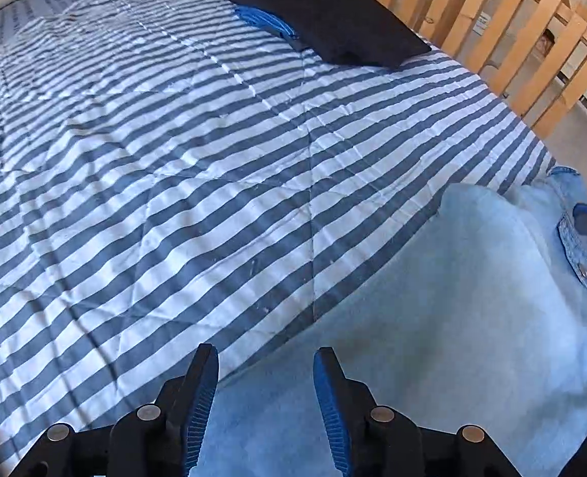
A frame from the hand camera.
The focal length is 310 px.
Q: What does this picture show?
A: It shows a black two-fingered gripper above a bed-like surface with some cloth items lying on it.
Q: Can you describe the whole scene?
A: A robot's gripper, with two black fingers, is positioned over a soft surface covered in patterned fabric. A pale blue cloth lies beneath and beside the fingers, and a dark piece of fabric rests at the far edge. Wooden slats are visible in the upper right corner.
Q: The striped bed at pixel (163, 153) — depth? [cm]
A: 20.5 cm.
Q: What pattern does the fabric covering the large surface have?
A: It has dark blue and pale stripes.
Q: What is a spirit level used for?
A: It is used to check whether a surface is perfectly horizontal or vertical.
